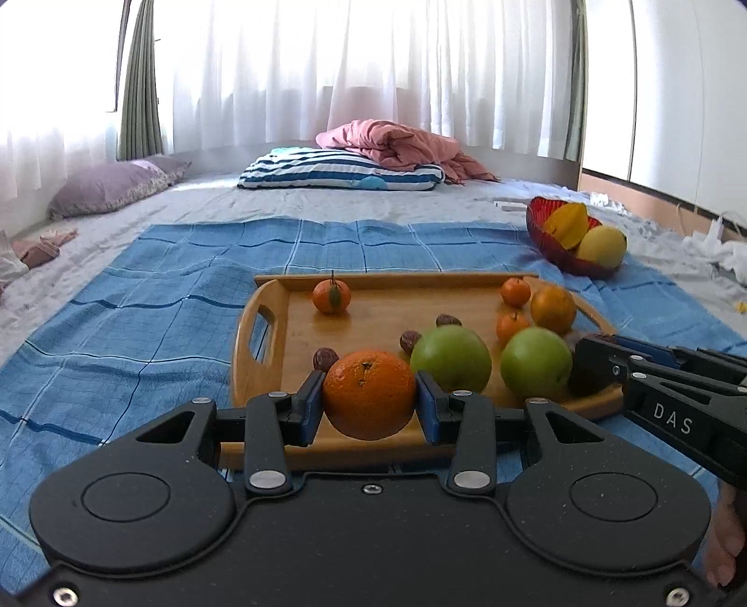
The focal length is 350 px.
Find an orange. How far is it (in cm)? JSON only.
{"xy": [369, 386], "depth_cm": 12.6}
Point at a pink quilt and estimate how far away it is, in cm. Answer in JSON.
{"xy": [395, 146], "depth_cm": 111.0}
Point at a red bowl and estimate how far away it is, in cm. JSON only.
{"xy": [540, 209], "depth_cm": 61.2}
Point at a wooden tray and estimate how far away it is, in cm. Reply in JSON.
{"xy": [390, 304], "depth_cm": 38.9}
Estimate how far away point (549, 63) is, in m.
1.417
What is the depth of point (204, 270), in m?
0.426
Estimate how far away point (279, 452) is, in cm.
7.0
